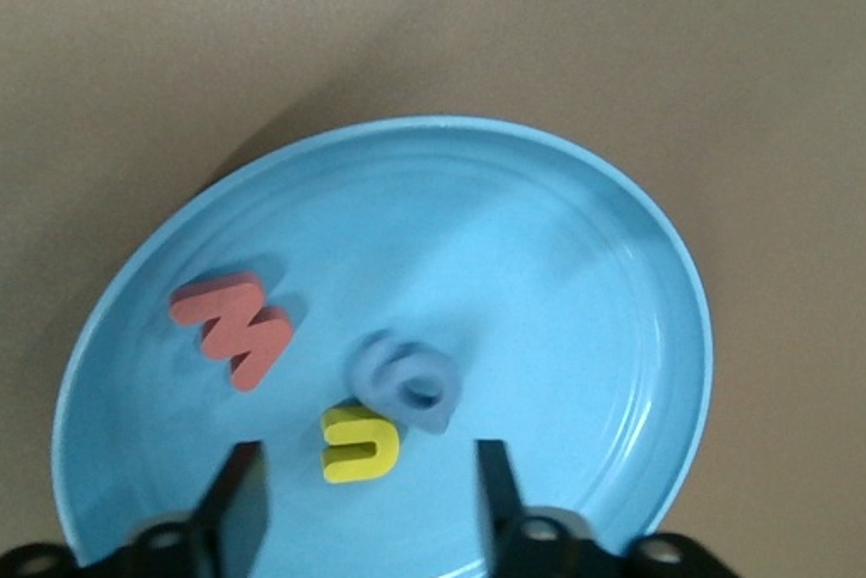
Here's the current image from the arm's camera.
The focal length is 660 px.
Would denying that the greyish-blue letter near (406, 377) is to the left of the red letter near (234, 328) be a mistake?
no
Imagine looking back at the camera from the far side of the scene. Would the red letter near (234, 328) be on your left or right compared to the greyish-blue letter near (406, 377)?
right
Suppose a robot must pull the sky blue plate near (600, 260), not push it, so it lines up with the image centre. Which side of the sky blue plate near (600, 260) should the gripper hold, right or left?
left
